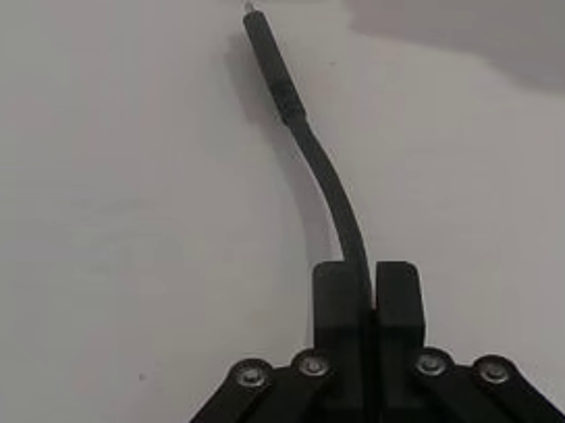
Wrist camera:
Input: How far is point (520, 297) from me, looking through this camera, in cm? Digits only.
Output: 19.4
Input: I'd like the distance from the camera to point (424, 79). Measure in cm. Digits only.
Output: 23.2
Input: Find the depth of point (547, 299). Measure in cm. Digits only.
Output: 19.3
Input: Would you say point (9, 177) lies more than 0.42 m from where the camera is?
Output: nope
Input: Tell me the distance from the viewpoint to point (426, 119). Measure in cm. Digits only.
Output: 22.4
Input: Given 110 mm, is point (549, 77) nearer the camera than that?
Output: nope
